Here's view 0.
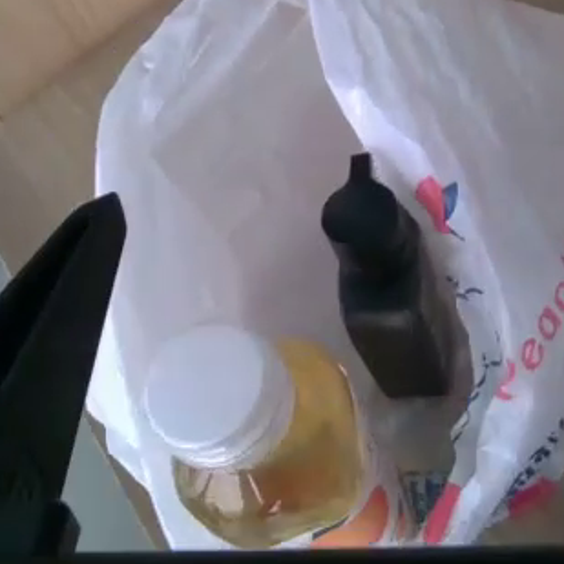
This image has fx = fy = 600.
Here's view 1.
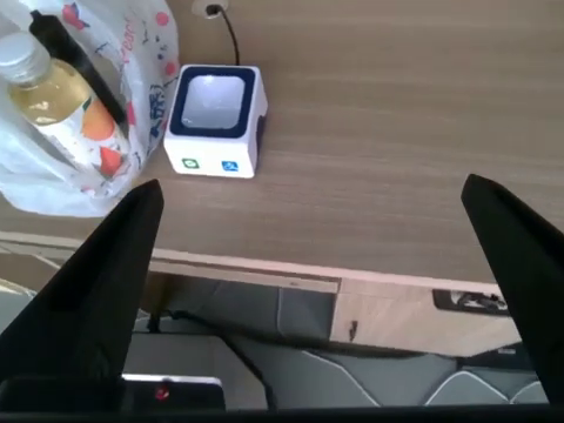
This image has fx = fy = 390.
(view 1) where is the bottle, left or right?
left
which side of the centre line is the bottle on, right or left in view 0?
right
